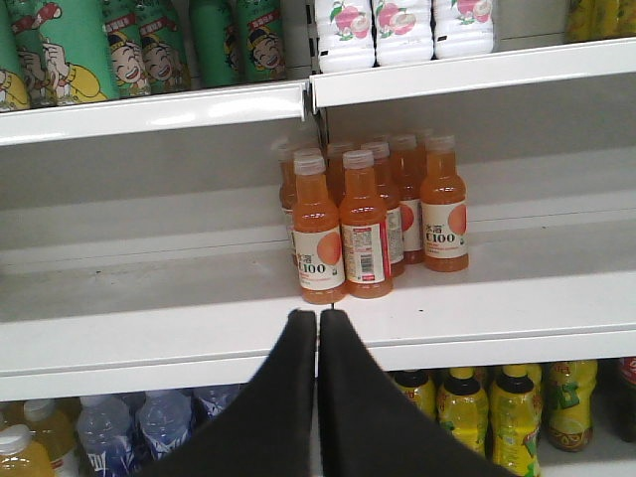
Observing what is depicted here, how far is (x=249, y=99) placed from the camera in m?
0.468

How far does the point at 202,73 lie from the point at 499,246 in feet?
1.767

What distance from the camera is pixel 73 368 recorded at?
58.1 centimetres

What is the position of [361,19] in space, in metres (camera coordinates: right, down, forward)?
(0.050, -0.219, 0.523)

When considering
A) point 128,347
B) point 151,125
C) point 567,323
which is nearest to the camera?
point 151,125

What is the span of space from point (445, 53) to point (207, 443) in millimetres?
535

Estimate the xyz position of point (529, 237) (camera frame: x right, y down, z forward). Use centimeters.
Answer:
(35.0, 2.0, 80.4)

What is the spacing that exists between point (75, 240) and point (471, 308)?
698mm

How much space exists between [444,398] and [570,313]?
0.660 feet

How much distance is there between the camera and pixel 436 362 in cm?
54.9

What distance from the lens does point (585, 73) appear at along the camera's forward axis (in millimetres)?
438

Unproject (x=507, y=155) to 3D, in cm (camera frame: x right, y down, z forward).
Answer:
(32.0, -11.6, 81.8)

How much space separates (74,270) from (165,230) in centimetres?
18.2

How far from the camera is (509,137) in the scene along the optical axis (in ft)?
2.655

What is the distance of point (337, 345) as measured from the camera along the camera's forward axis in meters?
0.096

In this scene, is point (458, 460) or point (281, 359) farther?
point (281, 359)

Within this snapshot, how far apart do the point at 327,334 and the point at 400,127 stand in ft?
2.483

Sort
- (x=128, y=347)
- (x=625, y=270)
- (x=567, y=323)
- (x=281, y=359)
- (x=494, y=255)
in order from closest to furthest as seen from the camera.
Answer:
(x=281, y=359) < (x=567, y=323) < (x=128, y=347) < (x=625, y=270) < (x=494, y=255)

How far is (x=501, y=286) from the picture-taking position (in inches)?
25.64

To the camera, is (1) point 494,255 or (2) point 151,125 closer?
(2) point 151,125

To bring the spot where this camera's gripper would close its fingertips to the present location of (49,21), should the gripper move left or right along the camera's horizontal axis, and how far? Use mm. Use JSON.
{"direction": "left", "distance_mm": 264}

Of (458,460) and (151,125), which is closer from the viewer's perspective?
(458,460)

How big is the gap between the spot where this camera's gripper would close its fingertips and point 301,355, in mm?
29

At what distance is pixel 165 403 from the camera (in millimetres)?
685

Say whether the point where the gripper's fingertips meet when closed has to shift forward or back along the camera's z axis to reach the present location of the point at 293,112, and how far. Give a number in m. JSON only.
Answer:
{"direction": "forward", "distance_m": 0.348}

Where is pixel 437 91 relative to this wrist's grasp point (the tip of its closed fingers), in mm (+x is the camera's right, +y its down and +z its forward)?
(113, -153, 332)

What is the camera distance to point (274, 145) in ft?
2.737
